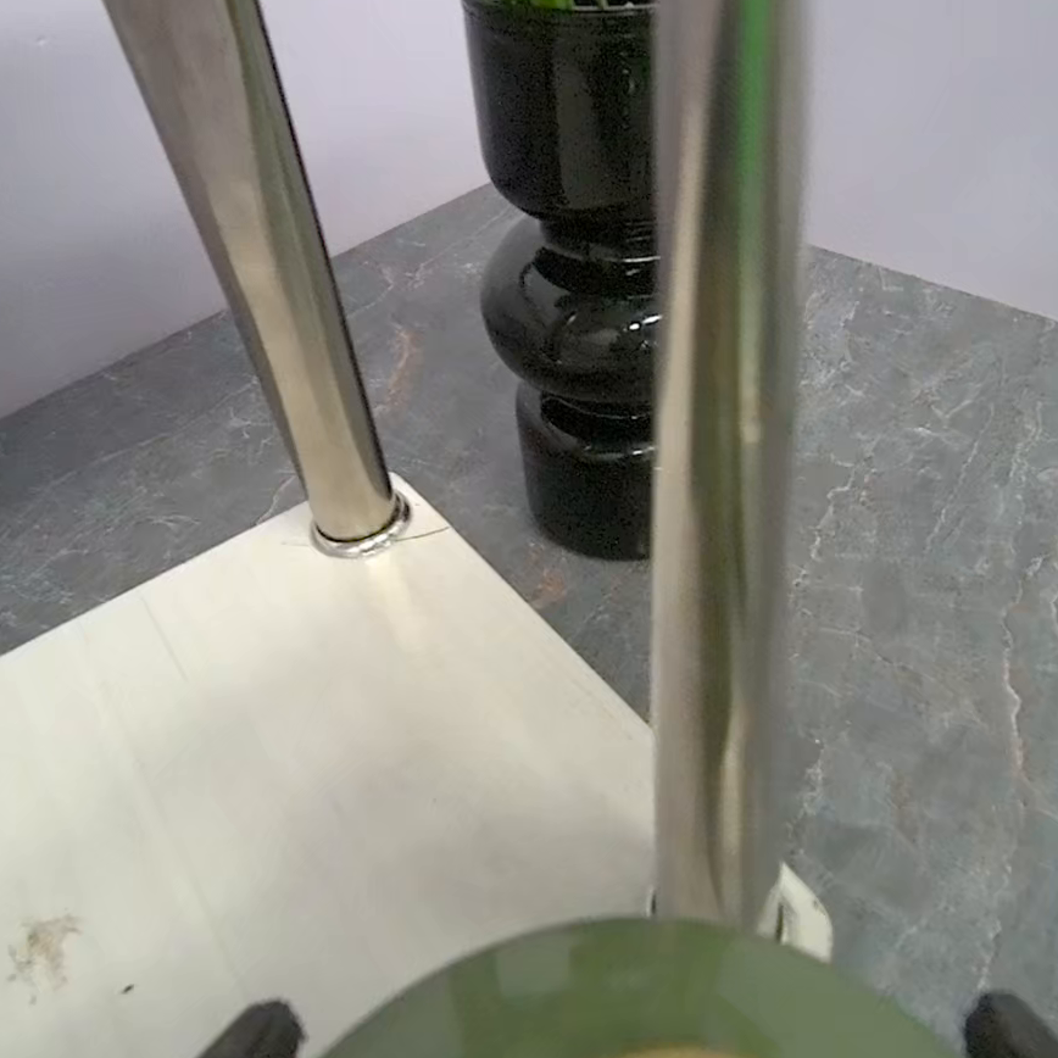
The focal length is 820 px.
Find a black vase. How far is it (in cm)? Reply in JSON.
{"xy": [556, 62], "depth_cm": 22.2}
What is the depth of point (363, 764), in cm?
19.7
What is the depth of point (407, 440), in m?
0.395
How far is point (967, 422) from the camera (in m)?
0.387
